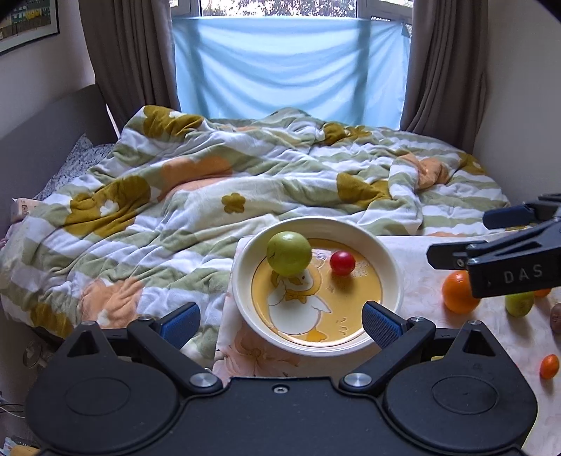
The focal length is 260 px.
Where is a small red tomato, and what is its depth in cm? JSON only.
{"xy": [342, 262], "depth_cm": 30.6}
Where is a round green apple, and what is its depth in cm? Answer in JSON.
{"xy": [289, 250], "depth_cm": 29.5}
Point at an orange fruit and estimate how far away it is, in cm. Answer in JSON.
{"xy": [456, 288], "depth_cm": 25.9}
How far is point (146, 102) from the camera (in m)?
1.092
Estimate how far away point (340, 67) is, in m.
1.141
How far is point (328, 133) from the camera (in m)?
1.023
